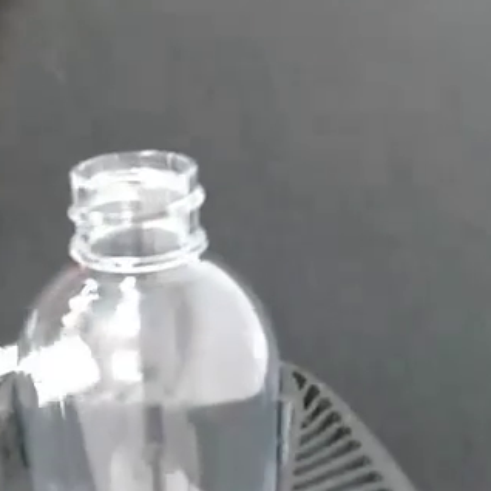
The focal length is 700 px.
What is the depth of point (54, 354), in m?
0.111
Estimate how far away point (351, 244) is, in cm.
24.9
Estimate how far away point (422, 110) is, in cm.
28.3
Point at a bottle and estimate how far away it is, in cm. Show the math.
Position in the image: (150, 357)
Opposite edges: (20, 407), (276, 400)
Size in pixels = √((276 - 20)² + (407 - 400)²) = 256 px
Actual size ≈ 4.2 cm
Distance from the camera = focal length · actual size / size in pixels = 700 · 4.2 / 256 = 11.5 cm
